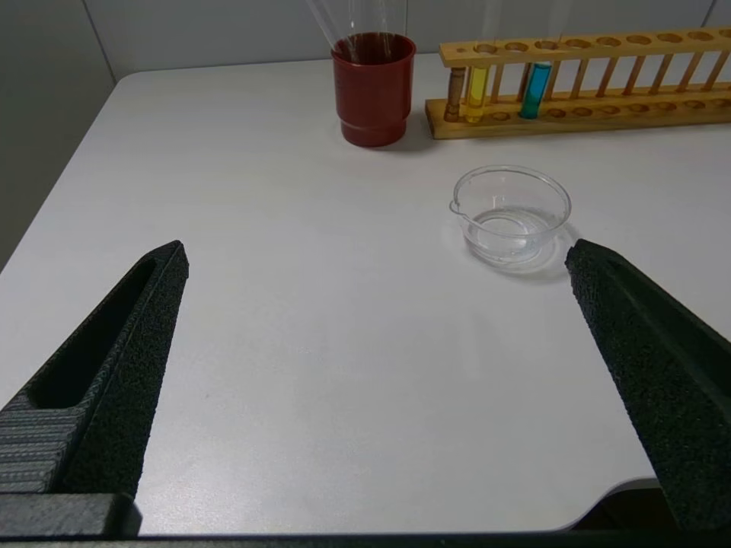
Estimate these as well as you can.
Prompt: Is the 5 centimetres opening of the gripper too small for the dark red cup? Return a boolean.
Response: true

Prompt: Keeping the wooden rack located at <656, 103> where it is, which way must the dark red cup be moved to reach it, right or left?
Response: right

